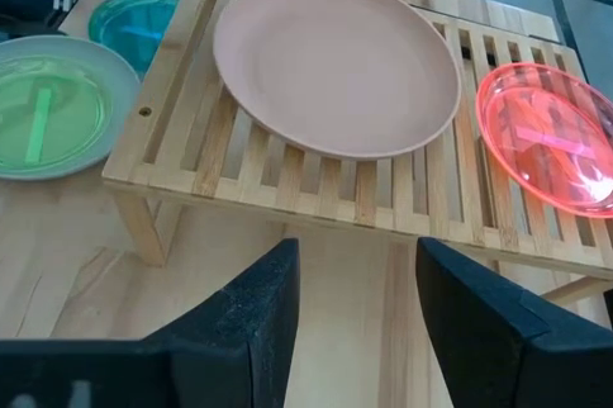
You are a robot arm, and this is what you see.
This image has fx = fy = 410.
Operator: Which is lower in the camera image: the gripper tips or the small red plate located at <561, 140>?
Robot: The gripper tips
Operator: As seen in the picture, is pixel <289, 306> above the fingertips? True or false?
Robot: False
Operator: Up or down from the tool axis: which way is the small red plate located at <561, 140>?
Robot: Down
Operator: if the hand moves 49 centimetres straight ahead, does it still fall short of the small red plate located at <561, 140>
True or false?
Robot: False
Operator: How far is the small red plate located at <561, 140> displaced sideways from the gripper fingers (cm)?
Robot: Right: 18.7 centimetres
